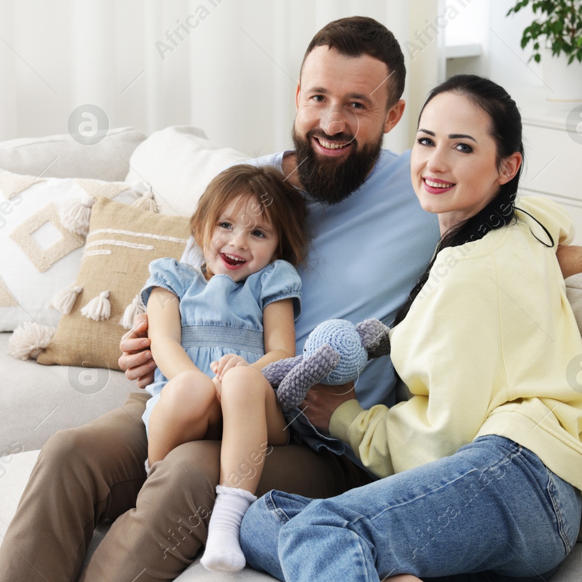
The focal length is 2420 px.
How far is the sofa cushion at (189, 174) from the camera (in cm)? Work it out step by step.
Opposite edges: (160, 213), (228, 147)
Real span ~ 18.9 cm
Apparent span = sqrt((228 - 160)**2 + (213 - 147)**2) = 95 px
Depth = focal length * real span / apparent span = 2420 * 18.9 / 95 = 481.5 cm
